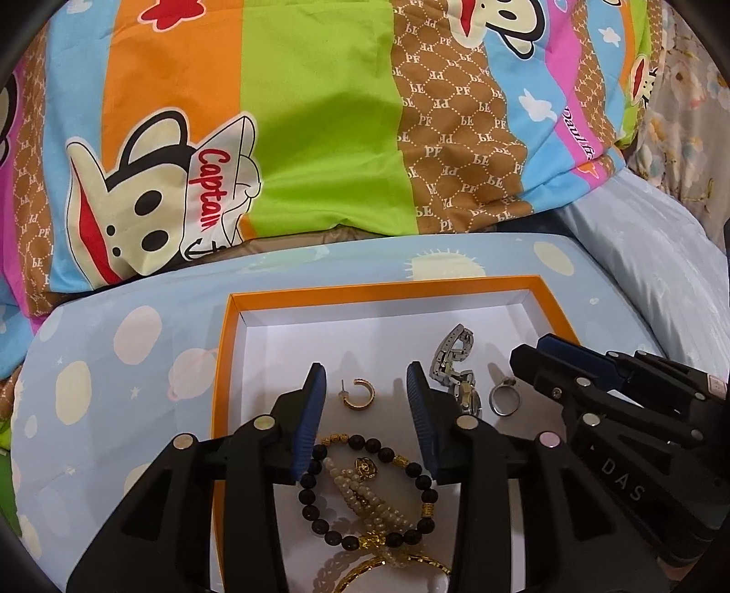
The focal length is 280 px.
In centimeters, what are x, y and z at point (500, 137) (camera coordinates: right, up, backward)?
(15.2, 17.7, -25.0)

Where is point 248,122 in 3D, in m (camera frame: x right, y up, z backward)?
(-0.095, 0.144, -0.185)

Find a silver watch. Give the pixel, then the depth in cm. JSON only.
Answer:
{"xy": [455, 364], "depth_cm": 16.1}

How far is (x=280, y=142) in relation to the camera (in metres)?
0.207

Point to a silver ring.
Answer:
[504, 399]

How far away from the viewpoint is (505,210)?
264mm

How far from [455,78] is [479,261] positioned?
0.685ft

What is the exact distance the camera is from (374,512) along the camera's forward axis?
96mm

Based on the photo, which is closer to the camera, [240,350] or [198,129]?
[240,350]

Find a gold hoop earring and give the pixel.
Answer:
[357, 394]

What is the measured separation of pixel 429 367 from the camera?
0.159 meters

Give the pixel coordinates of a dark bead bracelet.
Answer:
[365, 490]

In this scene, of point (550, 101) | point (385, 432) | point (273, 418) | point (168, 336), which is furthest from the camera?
point (550, 101)

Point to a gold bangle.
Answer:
(388, 567)

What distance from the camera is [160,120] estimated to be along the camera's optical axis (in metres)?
0.152

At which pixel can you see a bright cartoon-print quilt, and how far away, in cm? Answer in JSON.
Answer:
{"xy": [297, 137], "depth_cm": 20.9}

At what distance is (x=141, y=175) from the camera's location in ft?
0.535

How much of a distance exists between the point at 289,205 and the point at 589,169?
0.431 m

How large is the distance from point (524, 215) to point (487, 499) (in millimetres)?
296

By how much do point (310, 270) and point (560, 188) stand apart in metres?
0.310

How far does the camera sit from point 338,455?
123mm

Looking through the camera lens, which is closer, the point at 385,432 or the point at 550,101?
the point at 385,432

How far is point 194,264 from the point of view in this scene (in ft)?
0.683
